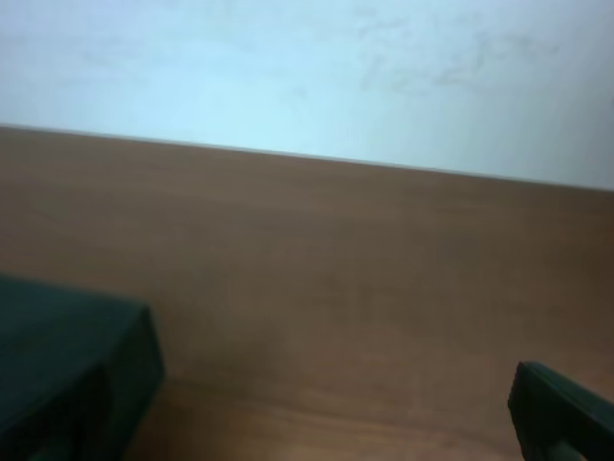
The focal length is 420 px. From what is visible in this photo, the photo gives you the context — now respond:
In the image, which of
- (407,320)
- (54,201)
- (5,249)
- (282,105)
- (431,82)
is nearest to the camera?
(407,320)

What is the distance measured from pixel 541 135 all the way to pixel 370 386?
447mm

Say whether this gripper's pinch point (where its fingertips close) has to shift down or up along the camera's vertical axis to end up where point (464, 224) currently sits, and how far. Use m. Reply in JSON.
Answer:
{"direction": "up", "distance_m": 0.042}

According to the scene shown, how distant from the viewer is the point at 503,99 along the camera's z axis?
1.812 ft

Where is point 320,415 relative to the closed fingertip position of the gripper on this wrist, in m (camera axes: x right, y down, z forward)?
(0.010, 0.105, 0.218)

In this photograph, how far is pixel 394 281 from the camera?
43.3 centimetres

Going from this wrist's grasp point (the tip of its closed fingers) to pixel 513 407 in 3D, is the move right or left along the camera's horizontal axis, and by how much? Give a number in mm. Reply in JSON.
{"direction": "right", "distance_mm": 47}

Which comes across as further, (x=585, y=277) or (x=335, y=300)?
(x=585, y=277)

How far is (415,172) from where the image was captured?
62.2 centimetres

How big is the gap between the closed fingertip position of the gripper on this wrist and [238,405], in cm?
24.7

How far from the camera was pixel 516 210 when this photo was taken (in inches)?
21.71

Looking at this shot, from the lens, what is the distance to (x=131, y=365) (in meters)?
0.28

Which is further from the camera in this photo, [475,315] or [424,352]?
[475,315]

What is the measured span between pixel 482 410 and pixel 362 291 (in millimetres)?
150

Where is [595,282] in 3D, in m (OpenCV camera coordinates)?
(0.314, 0.056, 0.445)

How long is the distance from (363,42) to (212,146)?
10.70 inches

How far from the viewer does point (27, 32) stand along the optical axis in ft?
1.89

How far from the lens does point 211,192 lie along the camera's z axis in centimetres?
55.0

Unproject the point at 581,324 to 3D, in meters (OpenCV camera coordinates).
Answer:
(0.266, 0.091, 0.398)

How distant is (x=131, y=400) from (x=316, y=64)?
45.5 centimetres

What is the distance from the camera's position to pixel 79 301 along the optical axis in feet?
0.92

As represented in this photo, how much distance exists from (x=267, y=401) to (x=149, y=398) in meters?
0.09

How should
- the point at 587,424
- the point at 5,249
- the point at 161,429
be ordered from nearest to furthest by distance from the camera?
1. the point at 587,424
2. the point at 161,429
3. the point at 5,249

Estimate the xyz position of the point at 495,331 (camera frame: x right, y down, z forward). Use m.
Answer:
(0.177, 0.094, 0.387)

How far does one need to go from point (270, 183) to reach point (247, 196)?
0.04 meters

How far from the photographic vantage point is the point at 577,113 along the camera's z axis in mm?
550

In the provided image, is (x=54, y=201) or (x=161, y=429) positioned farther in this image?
(x=54, y=201)
